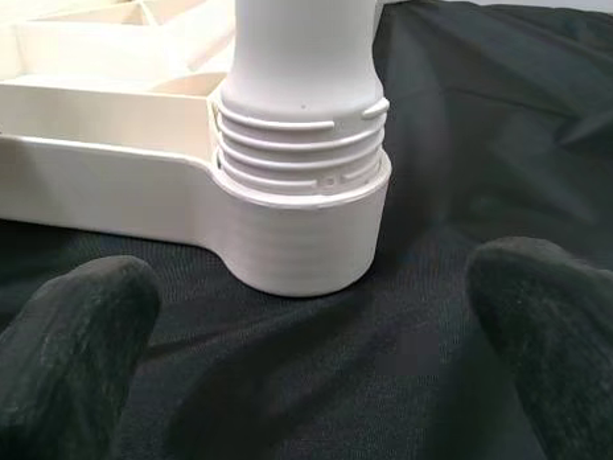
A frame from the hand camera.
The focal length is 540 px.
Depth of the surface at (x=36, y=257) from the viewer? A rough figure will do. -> The camera is 19cm from the surface at (x=36, y=257).
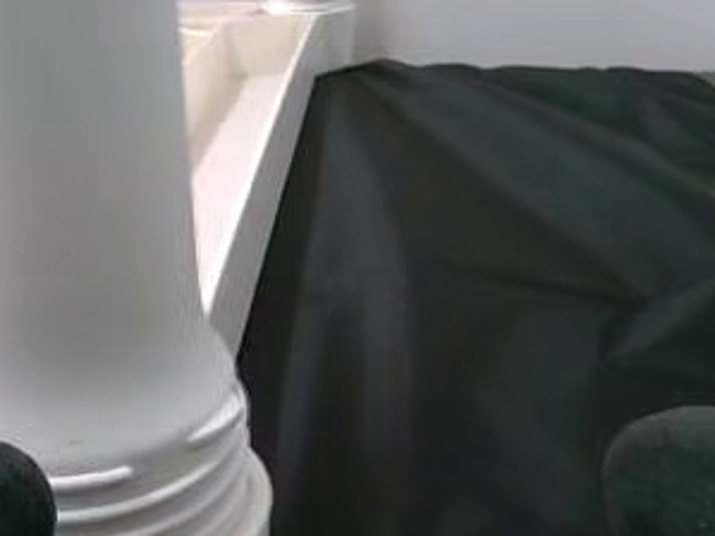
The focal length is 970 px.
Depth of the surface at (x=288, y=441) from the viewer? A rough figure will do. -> The camera is 26cm from the surface at (x=288, y=441).
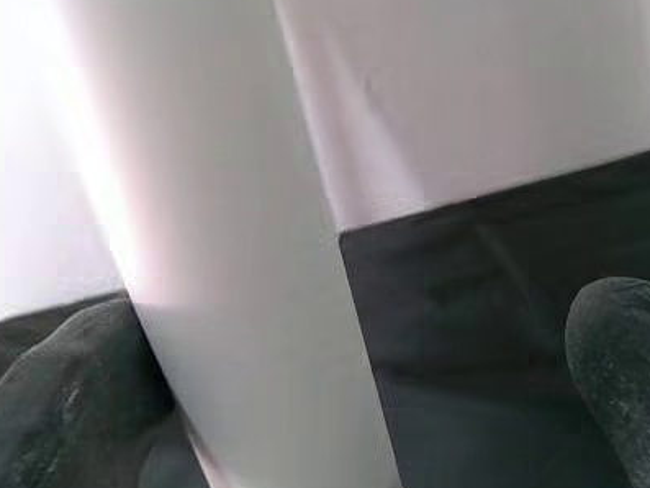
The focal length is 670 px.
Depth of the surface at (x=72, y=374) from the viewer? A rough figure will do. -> The camera is 7cm from the surface at (x=72, y=374).
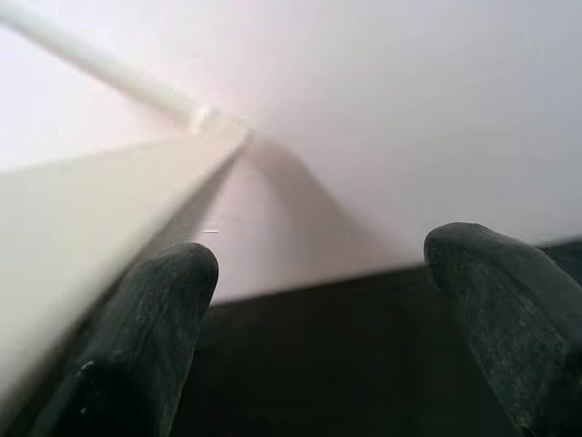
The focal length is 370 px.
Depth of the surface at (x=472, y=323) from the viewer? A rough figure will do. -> The camera is 8cm from the surface at (x=472, y=323).
